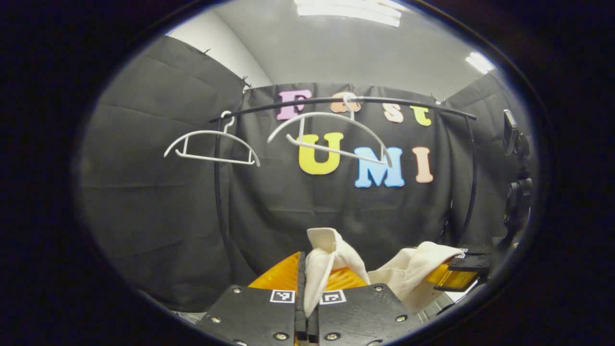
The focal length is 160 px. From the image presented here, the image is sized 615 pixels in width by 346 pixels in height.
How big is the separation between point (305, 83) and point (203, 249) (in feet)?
5.643

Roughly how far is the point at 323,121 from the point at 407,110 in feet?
2.258

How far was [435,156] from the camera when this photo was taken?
0.772m

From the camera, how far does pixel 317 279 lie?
0.084 m

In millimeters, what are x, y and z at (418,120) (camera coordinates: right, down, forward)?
(840, -467, 861)

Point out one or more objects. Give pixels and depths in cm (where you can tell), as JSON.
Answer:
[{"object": "black rail", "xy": [326, 100], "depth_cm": 39.1}, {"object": "cream garment", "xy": [331, 256]}]

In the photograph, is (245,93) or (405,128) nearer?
(405,128)

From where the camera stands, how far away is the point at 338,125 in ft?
3.395

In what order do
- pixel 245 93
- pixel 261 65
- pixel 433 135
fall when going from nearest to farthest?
pixel 433 135, pixel 245 93, pixel 261 65

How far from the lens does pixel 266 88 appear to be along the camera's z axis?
1.207 metres

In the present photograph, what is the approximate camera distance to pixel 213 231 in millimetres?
861

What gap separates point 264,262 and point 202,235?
0.494 m

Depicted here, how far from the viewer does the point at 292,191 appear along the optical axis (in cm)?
99.1

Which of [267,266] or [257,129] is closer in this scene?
[267,266]

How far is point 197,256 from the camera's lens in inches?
26.85

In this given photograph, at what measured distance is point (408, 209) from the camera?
772 millimetres

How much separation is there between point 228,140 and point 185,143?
2.580ft

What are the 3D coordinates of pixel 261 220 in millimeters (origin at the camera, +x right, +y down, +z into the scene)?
(-321, 360, 1000)
